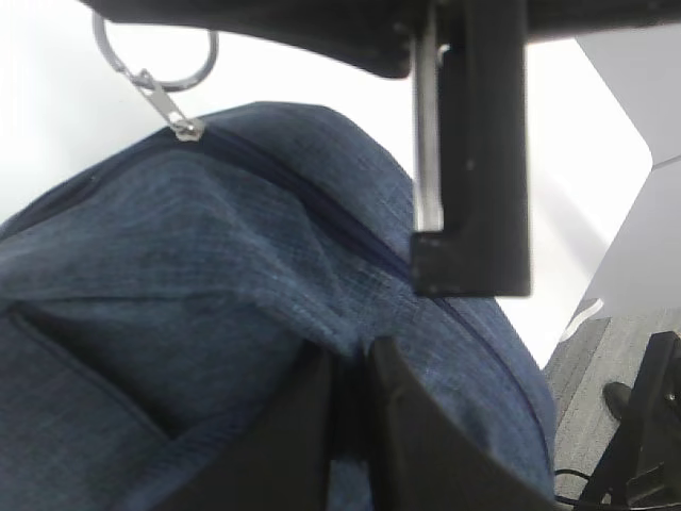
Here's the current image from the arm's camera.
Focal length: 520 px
[request] What is the distance between the camera and point (675,413), in cm? Number only.
[reply] 50.9
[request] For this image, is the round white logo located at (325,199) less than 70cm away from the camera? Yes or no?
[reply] can't see any round white logo
[request] Where in the image can you see the floor?
[reply] (605,362)
[request] Checking: how far is point (544,260) from my camera right now, in cm? Number only.
[reply] 53.1
